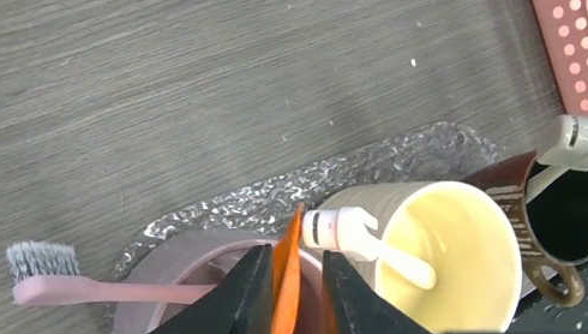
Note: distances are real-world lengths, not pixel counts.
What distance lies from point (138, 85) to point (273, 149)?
0.280 ft

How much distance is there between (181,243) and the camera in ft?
0.85

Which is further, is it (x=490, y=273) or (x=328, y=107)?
(x=328, y=107)

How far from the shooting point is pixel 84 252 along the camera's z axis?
0.27 metres

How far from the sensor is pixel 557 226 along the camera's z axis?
1.024ft

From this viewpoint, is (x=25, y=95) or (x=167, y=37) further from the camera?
(x=167, y=37)

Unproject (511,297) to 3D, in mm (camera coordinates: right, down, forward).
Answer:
(113, 67, 262)

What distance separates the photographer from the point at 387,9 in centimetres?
36.3

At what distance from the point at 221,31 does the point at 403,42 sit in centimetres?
13.0

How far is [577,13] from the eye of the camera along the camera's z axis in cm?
37.7

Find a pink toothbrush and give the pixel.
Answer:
(95, 288)

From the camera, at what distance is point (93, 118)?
0.28 m

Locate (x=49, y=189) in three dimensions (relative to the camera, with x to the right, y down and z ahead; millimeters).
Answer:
(-126, 12, 270)

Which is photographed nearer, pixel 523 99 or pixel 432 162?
pixel 432 162

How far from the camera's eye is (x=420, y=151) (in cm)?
35.8

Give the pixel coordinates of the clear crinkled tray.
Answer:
(371, 162)

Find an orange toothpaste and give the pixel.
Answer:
[285, 282]

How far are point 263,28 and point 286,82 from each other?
3.6 centimetres

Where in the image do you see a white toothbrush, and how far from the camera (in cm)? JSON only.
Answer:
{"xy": [359, 240], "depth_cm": 17.9}

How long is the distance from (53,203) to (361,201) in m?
0.16

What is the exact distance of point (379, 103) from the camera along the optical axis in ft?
1.15

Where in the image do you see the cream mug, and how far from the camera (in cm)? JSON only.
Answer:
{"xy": [503, 264], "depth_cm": 27.0}

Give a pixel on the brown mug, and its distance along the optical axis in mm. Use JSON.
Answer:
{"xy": [563, 216], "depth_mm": 312}
